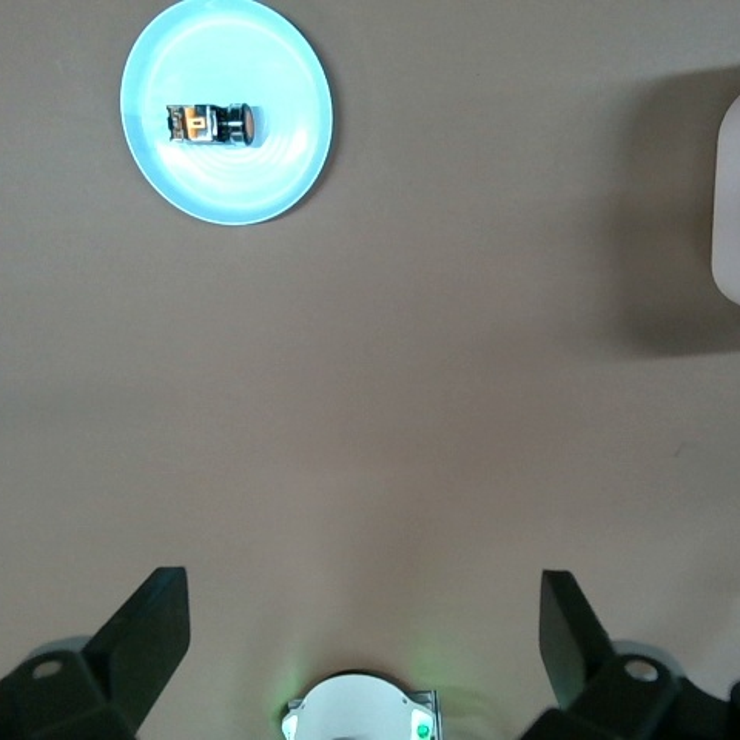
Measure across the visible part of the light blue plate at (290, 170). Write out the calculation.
Real size ≈ 18.5 cm
Opposite edges: (121, 113), (332, 113)
Size in the image = 332 - 121 = 211 px
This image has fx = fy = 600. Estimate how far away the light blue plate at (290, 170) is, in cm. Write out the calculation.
Distance = focal length × real size / size in the image = 600 × 18.5 / 211 = 52.6 cm
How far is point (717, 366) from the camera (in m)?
0.594
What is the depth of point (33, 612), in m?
0.707
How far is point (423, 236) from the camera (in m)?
0.561
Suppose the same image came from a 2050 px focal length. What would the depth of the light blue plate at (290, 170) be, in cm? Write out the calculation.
Distance = focal length × real size / size in the image = 2050 × 18.5 / 211 = 179.7 cm
